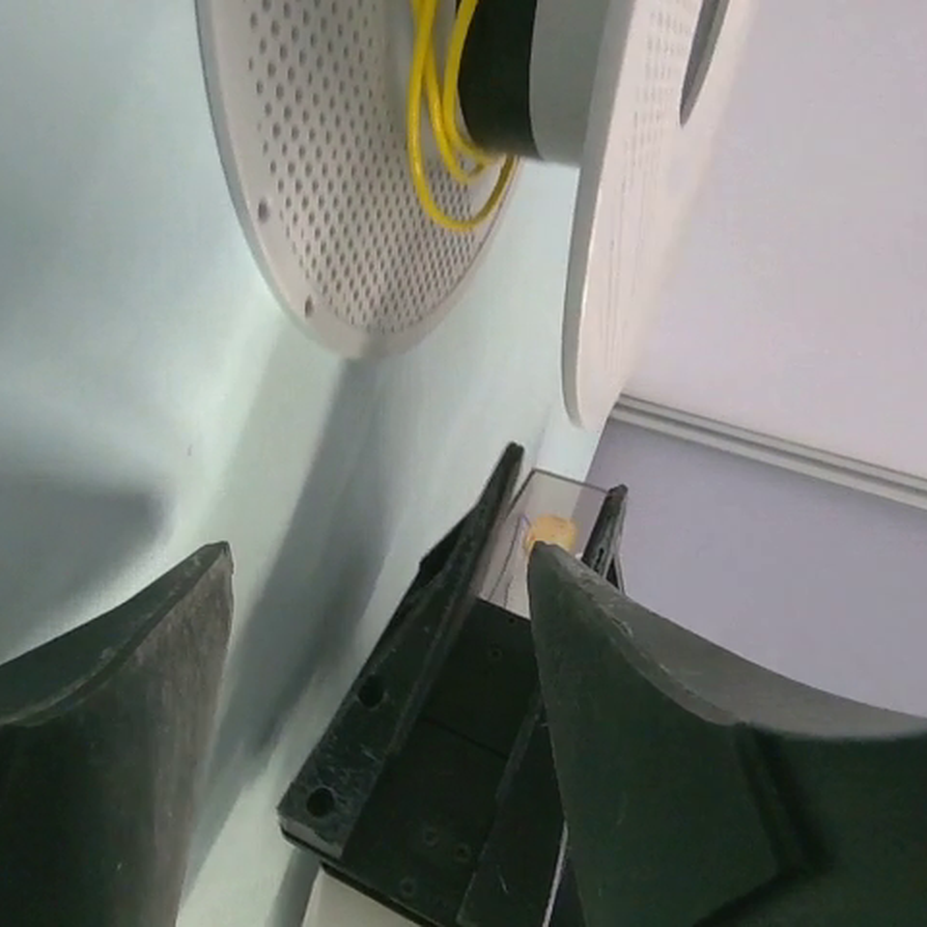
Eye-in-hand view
To center on the white perforated plastic spool near (308, 76), the arm must translate left.
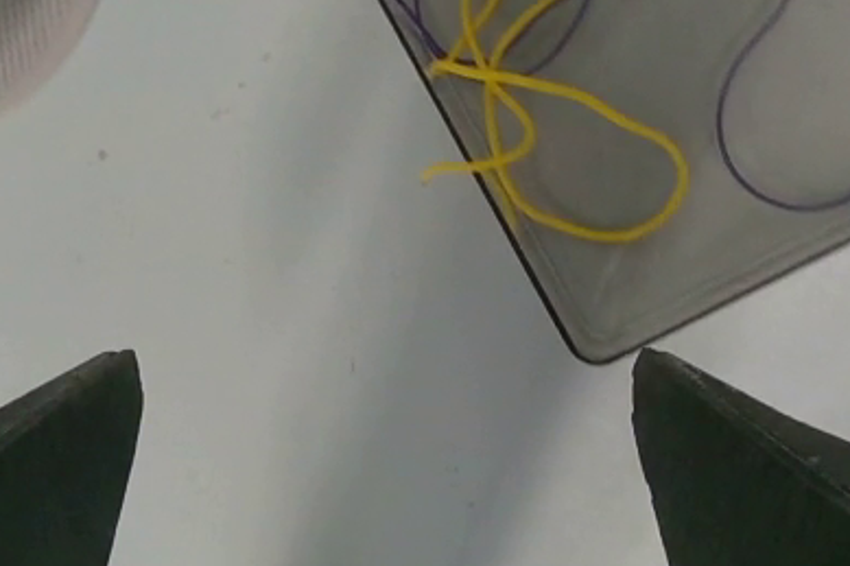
To center on the white perforated plastic spool near (33, 16), the arm must translate left.
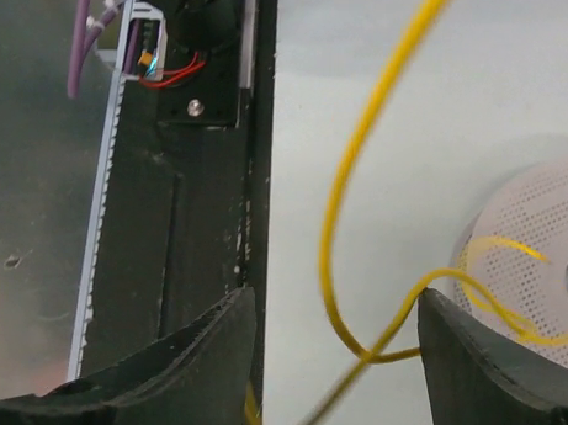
To center on the white perforated plastic spool near (564, 208), the arm must translate right.
